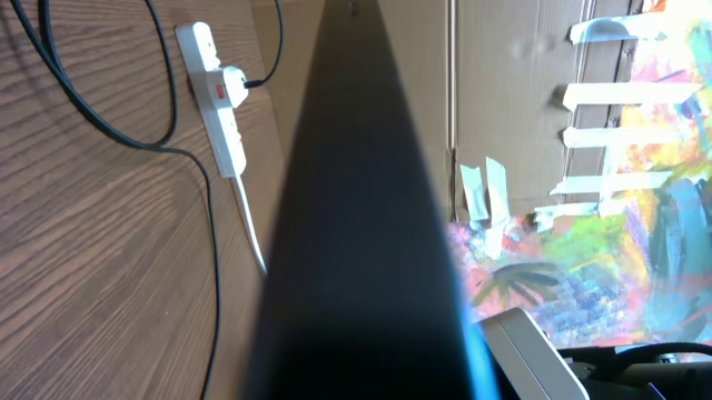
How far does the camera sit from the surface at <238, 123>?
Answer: 61.8 centimetres
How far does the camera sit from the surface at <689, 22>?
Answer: 82.3 centimetres
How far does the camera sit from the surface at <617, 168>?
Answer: 98.0 centimetres
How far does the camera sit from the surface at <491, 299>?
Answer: 115.6 centimetres
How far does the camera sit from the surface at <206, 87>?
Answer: 45.9 centimetres
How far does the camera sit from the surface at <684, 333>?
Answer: 126.4 centimetres
